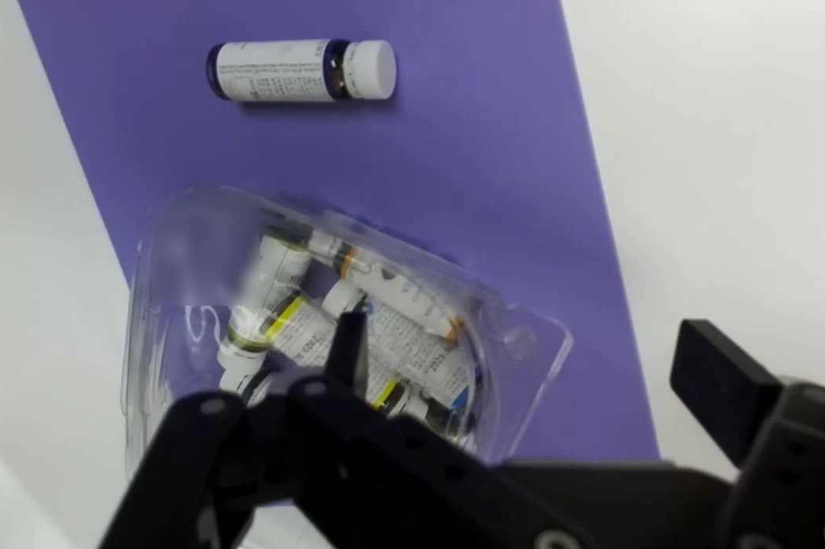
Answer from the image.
**Question:** What would the loose bottle measure tip to tip? I need it in inches.
**Answer:** 3.2 in.

**Question:** Let's figure out how wide the loose bottle is. I need it in inches.
**Answer:** 0.9 in.

